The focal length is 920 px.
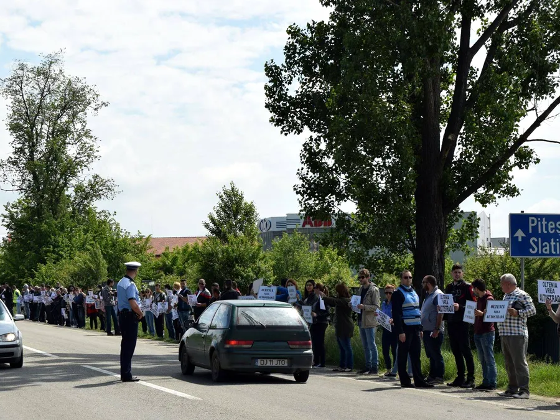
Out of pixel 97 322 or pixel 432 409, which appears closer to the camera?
pixel 432 409

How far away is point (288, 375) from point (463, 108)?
1031 centimetres

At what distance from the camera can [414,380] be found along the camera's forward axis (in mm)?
15893

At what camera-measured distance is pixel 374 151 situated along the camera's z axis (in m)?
23.1

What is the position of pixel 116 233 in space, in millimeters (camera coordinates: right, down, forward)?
(-11625, 1678, 65731)

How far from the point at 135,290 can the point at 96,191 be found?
5977 centimetres

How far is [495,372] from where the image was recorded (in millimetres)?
15248

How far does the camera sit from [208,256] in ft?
150

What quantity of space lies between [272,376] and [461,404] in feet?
15.8

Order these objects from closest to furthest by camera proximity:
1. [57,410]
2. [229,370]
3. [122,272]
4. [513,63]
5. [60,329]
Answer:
[57,410] → [229,370] → [513,63] → [60,329] → [122,272]

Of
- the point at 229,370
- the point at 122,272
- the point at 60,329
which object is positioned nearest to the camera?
the point at 229,370

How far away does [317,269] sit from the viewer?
64078 mm

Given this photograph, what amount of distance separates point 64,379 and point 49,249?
55.6 meters

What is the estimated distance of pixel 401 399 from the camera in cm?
1359

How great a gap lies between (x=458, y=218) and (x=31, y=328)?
21445 millimetres

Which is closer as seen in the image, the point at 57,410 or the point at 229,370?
the point at 57,410

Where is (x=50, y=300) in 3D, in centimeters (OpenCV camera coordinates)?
(-1165, 457, 4707)

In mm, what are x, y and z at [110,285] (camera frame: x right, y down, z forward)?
(-6402, 2868, 35008)

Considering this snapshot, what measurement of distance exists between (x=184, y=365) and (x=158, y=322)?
570 inches

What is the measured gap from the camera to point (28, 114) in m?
69.4

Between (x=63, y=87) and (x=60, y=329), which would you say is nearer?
(x=60, y=329)

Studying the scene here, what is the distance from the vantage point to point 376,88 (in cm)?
2302

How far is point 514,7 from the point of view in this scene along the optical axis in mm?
24317
